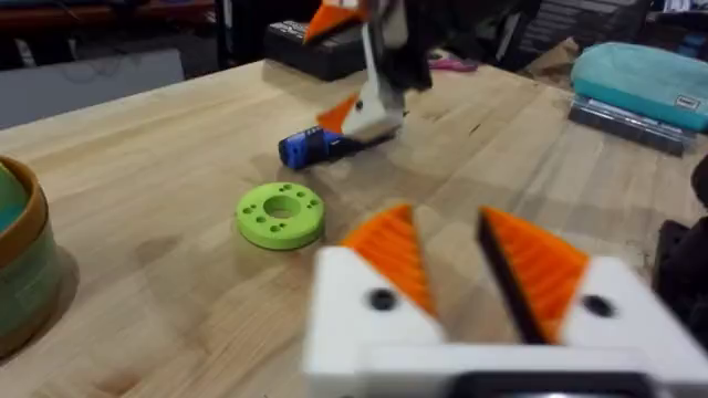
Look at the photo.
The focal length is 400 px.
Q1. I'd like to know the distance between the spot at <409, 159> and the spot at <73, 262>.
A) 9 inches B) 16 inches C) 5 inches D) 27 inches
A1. B

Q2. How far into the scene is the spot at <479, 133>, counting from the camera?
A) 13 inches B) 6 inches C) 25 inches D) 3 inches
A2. C

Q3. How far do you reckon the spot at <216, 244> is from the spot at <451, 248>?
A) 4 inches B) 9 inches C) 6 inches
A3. B

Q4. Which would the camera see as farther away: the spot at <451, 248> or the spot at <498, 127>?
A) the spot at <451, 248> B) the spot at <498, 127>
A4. B

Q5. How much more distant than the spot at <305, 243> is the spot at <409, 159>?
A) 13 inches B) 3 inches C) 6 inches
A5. C

